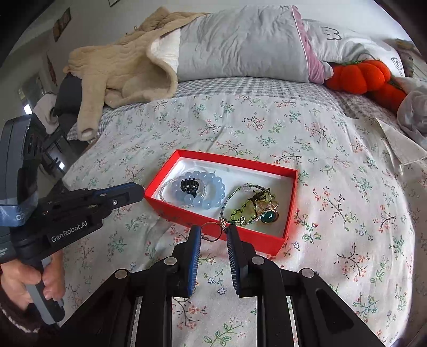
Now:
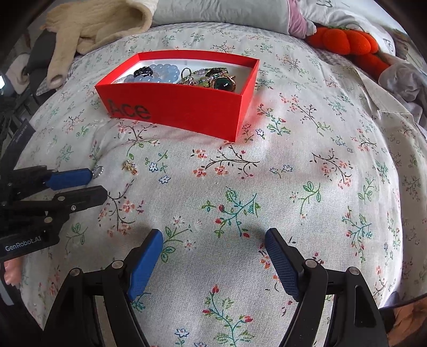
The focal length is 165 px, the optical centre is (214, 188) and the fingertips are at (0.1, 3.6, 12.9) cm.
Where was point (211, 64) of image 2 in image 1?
[253, 175]
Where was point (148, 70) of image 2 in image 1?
[194, 184]
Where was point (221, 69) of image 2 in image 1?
[264, 192]
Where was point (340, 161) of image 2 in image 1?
[359, 256]
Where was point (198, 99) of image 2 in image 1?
[250, 236]
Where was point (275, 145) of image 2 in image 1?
[307, 254]
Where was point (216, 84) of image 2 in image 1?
[262, 217]
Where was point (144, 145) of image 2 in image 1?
[202, 263]
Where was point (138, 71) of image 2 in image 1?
[185, 183]
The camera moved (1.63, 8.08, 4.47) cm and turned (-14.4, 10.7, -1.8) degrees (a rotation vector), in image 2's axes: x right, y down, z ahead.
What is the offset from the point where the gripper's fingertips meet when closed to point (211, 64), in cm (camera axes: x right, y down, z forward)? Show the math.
In image 1: (253, 175)
Lens distortion: too large to triangulate
Estimated depth ≈ 15.7 cm
Right of the camera ≈ -0.3 cm
Down from the camera ≈ -14.7 cm
Offset = (right, down, depth) - fingertips = (-0.3, -14.7, 15.7) - (0.1, 3.6, 12.9) = (-0.4, -18.3, 2.8) cm
Would the fingertips close on that exact spot? no
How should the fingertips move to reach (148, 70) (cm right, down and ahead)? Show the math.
In image 1: (194, 184)
Lens distortion: too large to triangulate
Estimated depth ≈ 14.3 cm
Right of the camera ≈ -7.6 cm
Down from the camera ≈ -13.6 cm
Offset = (right, down, depth) - fingertips = (-7.6, -13.6, 14.3) - (0.1, 3.6, 12.9) = (-7.7, -17.2, 1.4) cm
Would the fingertips close on that exact spot? no
